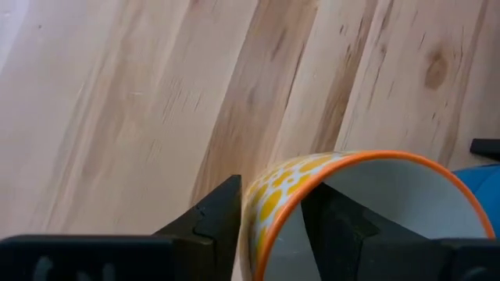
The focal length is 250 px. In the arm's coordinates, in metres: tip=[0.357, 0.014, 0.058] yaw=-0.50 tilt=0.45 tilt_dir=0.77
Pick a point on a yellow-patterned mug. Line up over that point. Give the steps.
Yellow-patterned mug: pixel (394, 182)
Spot straight below the gripper: (275, 186)
Gap right in the image: about 0.046 m
Gap up in the image: about 0.002 m
Image right, in the arm's axes = (cos(yaw), sin(yaw)) = (cos(-0.50), sin(-0.50)) = (0.878, -0.479)
Image up, in the arm's axes = (-sin(yaw), cos(yaw)) = (0.479, 0.878)
Move = gap right * image right + gap up * image up = 0.046 * (0.878, -0.479) + 0.002 * (0.479, 0.878) = (0.041, -0.020) m
New position = tip + move = (0.357, 0.014) + (0.041, -0.020) = (0.398, -0.006) m
Length of the move = sqrt(0.041^2 + (-0.020)^2) = 0.046 m
Lined up already (within 0.02 m)? 0.046 >= 0.02, so no
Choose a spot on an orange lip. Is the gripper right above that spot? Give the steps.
Orange lip: pixel (353, 159)
Spot straight below the gripper: (275, 186)
Gap right in the image: about 0.013 m
Gap up in the image: about 0.011 m
Image right, in the arm's axes = (cos(yaw), sin(yaw)) = (cos(-0.50), sin(-0.50)) = (0.878, -0.479)
Image up, in the arm's axes = (-sin(yaw), cos(yaw)) = (0.479, 0.878)
Move = gap right * image right + gap up * image up = 0.013 * (0.878, -0.479) + 0.011 * (0.479, 0.878) = (0.017, 0.003) m
New position = tip + move = (0.357, 0.014) + (0.017, 0.003) = (0.374, 0.017) m
Length of the move = sqrt(0.017^2 + 0.003^2) = 0.017 m
Lined up (within 0.02 m)? 0.017 < 0.02, so yes
